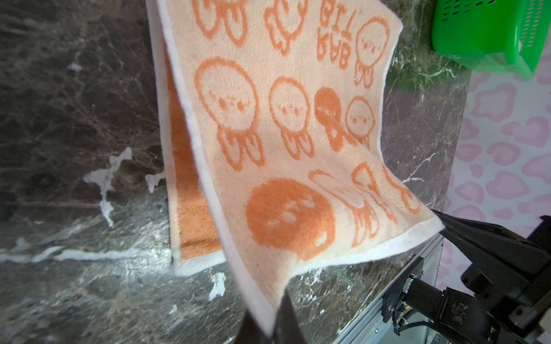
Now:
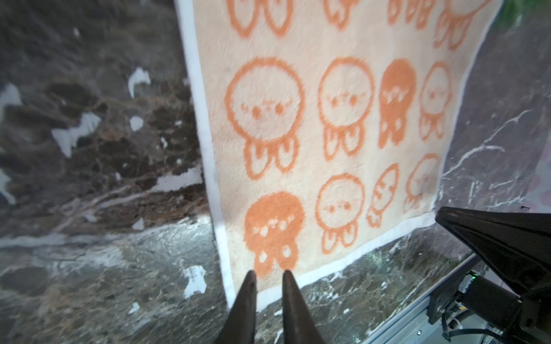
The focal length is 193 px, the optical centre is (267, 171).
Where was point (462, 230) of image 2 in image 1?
hidden
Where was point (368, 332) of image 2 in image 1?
[339, 331]
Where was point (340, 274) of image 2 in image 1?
[317, 279]
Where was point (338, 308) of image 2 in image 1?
[316, 308]
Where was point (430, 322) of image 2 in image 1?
[384, 320]
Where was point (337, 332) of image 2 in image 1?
[315, 331]
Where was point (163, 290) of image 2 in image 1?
[195, 293]
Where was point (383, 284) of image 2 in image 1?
[348, 287]
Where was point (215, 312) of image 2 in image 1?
[229, 312]
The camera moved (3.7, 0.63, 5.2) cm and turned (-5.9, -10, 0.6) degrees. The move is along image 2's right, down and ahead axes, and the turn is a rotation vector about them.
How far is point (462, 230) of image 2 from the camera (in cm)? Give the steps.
In image 1: hidden, so can't triangulate
Estimated depth ~ 17.5 cm
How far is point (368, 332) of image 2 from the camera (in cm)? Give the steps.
In image 1: (339, 331)
Lens distortion: small, but non-square pixels can throw off triangulation
Estimated depth ~ 26.7 cm
